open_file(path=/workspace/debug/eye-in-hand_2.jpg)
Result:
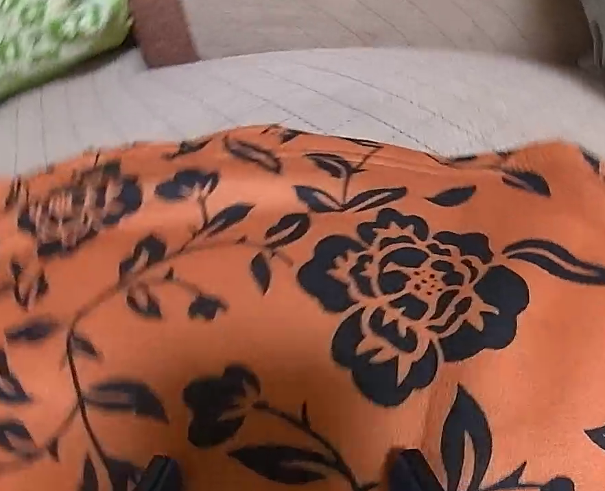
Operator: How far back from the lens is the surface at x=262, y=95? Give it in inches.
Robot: 12.5 inches
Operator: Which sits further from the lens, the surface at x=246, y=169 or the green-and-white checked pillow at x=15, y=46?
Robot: The green-and-white checked pillow at x=15, y=46
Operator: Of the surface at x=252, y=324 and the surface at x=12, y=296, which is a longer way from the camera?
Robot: The surface at x=12, y=296
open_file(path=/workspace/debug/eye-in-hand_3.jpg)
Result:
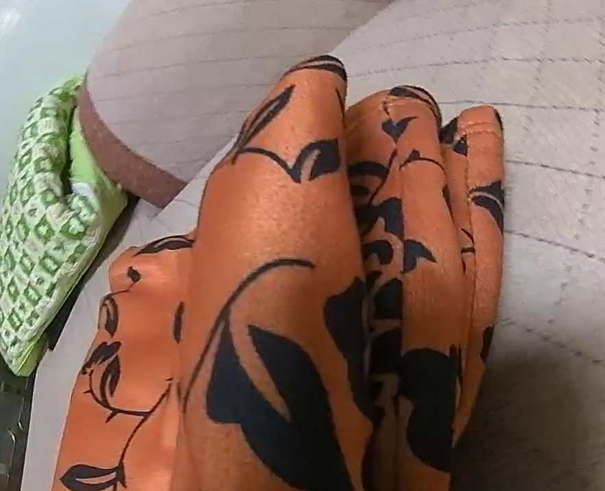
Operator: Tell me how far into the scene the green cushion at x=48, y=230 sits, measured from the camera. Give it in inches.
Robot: 20.6 inches
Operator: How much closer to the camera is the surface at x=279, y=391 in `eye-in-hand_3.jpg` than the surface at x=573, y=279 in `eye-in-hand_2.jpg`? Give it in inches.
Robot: 2.5 inches
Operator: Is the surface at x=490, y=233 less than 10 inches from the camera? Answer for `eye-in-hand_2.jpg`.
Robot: Yes
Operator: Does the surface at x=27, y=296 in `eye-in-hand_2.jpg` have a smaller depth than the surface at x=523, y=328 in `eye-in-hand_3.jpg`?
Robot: No
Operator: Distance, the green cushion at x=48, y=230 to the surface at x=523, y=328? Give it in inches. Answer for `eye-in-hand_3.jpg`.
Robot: 23.2 inches
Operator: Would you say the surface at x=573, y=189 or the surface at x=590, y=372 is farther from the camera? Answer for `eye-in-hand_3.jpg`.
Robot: The surface at x=573, y=189
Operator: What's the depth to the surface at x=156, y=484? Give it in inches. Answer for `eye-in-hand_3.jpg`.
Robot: 5.2 inches
